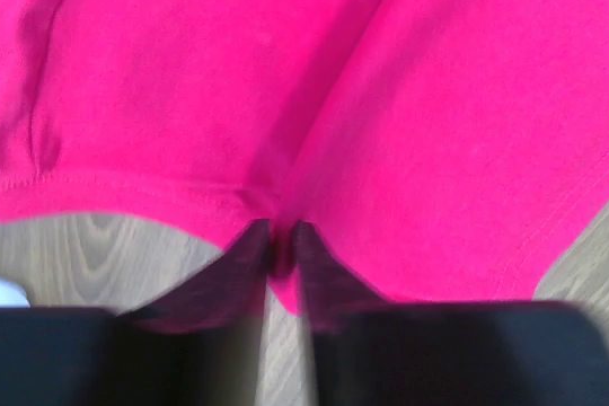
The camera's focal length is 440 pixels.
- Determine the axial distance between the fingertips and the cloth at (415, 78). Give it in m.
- 0.038 m
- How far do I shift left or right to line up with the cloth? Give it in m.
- Right: 0.045 m
